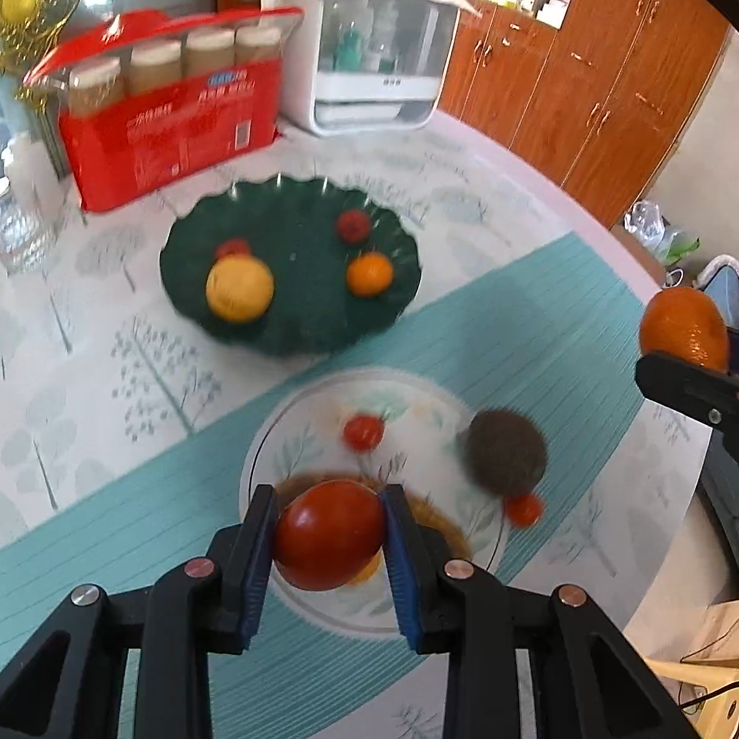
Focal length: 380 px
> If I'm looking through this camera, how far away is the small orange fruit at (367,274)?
approximately 30.7 cm
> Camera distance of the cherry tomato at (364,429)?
approximately 26.3 cm
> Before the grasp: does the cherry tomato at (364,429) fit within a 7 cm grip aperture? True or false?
true
